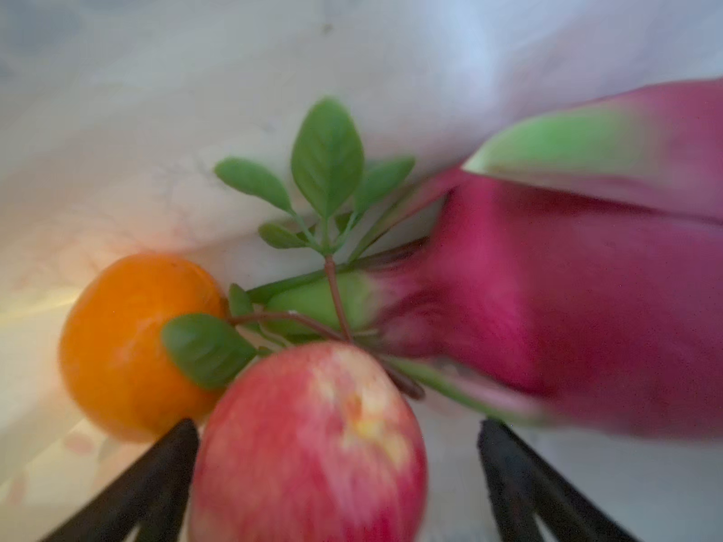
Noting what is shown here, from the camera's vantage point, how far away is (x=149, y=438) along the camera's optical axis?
9.7 centimetres

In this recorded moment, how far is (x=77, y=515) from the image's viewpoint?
5.8 centimetres

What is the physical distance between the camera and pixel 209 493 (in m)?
0.074

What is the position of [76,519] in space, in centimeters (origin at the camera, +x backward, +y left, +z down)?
(-5.7, 5.7, 4.6)

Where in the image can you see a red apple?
(310, 441)

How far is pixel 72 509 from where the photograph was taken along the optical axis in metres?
0.106

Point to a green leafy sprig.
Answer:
(326, 155)

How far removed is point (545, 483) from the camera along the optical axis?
7.3 centimetres

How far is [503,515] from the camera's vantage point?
90 millimetres

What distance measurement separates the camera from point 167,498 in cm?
7.8

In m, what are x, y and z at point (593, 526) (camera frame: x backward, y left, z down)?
(-0.063, -0.044, 0.046)

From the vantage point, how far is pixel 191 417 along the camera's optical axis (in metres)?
0.100

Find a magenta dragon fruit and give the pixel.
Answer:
(578, 291)
